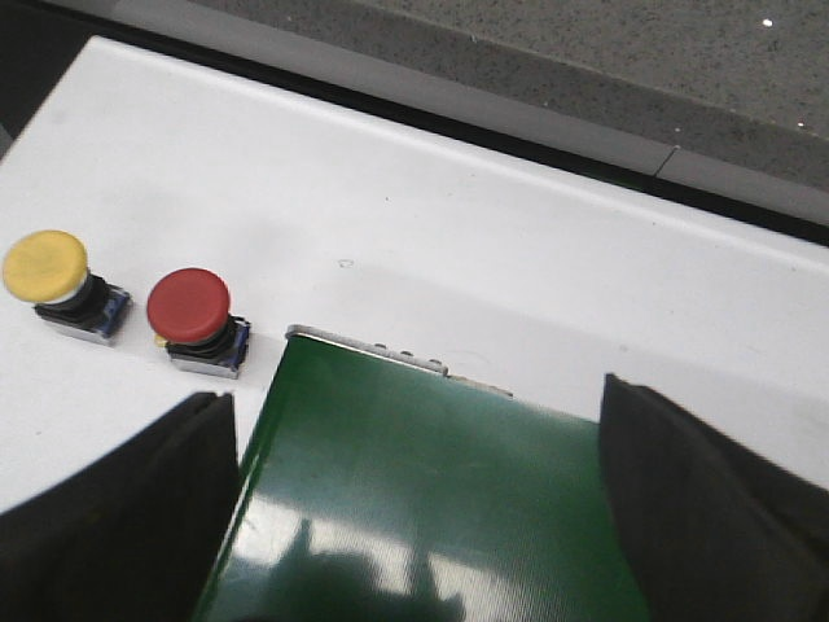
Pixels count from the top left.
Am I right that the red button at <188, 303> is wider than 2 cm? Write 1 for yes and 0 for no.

1

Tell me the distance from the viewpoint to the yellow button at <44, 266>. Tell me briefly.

Close to 30.4 cm.

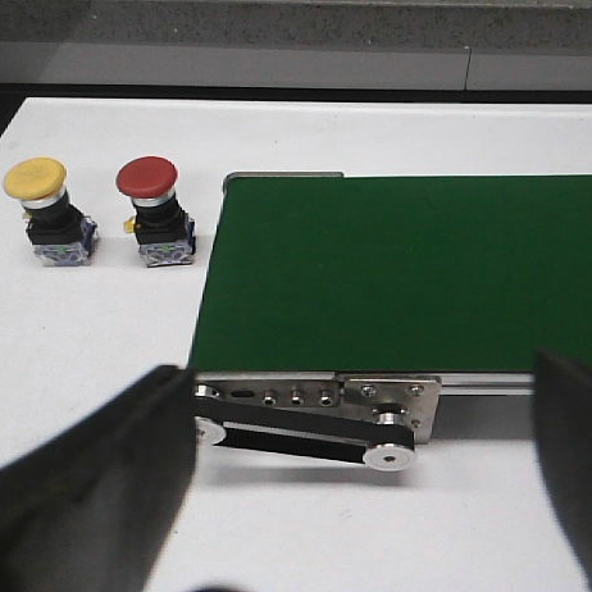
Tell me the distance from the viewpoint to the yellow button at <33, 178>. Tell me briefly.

Close to 41.0 cm.

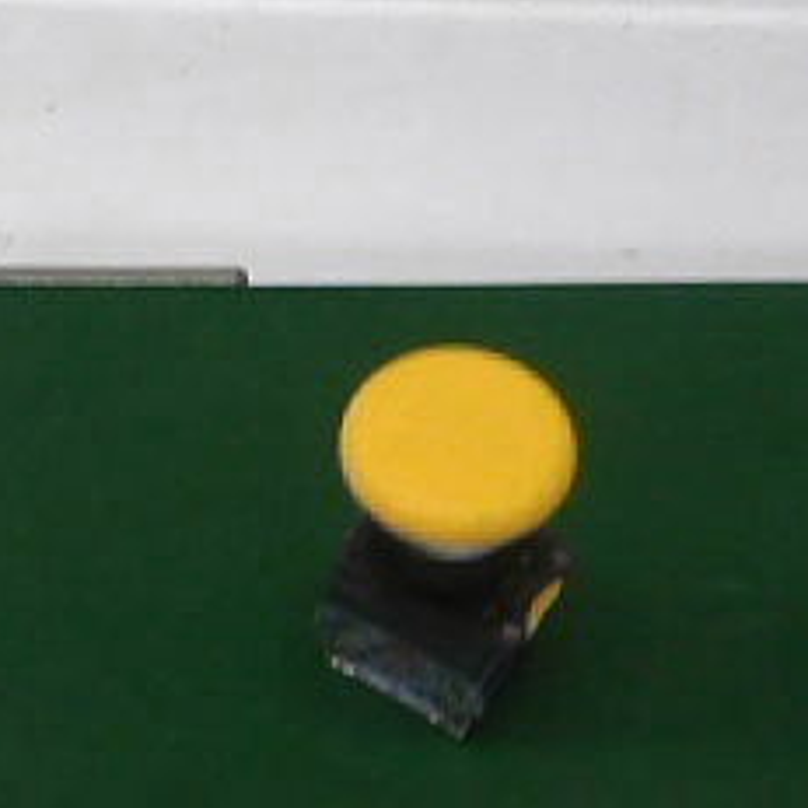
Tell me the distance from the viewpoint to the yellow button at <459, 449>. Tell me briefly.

Close to 28.8 cm.

